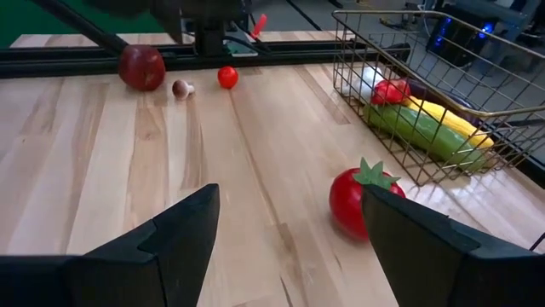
Measured left/right from the fingertips, the tomato @ (227, 75) sits 80 millimetres left.
In image space, the end effector points at the tomato @ (227, 75) after moving up.
The tomato @ (227, 75) appears at a camera distance of 447 millimetres.
